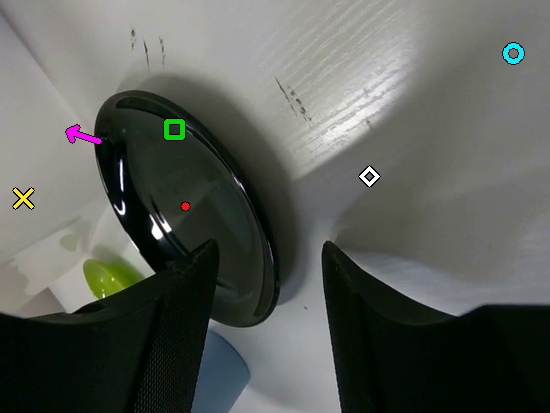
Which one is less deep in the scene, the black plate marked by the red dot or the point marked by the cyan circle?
The point marked by the cyan circle.
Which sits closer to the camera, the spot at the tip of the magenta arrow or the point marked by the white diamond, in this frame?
The point marked by the white diamond.
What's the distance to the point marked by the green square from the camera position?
Around 16.2 cm.
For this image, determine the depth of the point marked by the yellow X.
Around 22.8 cm.
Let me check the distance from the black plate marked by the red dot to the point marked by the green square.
Around 5.8 cm.
